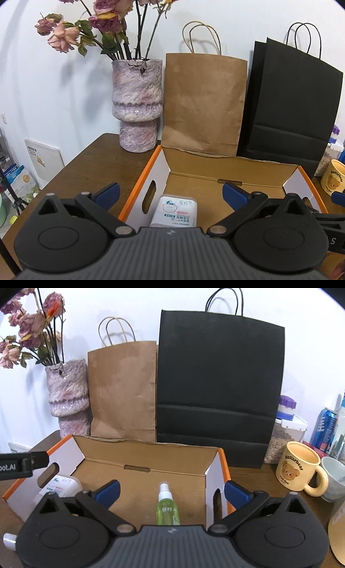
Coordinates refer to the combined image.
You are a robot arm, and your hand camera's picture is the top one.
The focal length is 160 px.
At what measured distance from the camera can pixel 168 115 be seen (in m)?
0.430

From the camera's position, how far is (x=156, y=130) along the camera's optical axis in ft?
1.487

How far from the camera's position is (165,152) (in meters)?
0.338

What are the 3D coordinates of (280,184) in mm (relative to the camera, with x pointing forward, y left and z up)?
(318, -265, -100)

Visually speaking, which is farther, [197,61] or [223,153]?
[223,153]

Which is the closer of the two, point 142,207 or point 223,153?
point 142,207

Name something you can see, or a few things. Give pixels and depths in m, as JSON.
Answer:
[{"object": "white labelled pack", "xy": [174, 212], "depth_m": 0.218}, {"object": "open cardboard box", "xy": [228, 165], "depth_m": 0.325}, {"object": "brown paper bag", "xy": [202, 103], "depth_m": 0.378}]

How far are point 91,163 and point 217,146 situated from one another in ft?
1.074

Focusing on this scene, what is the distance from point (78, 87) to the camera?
50.1 centimetres

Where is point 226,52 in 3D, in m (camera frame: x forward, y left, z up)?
(0.362, -0.146, 0.245)

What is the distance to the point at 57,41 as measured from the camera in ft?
0.688

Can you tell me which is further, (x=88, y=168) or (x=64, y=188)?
(x=88, y=168)

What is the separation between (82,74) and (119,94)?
27.0 centimetres

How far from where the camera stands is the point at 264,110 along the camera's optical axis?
0.307 meters

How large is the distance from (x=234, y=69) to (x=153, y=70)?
19.1cm

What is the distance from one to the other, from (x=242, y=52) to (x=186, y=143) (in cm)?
29.5

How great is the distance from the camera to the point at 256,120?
0.321 meters

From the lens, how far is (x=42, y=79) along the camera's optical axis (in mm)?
514
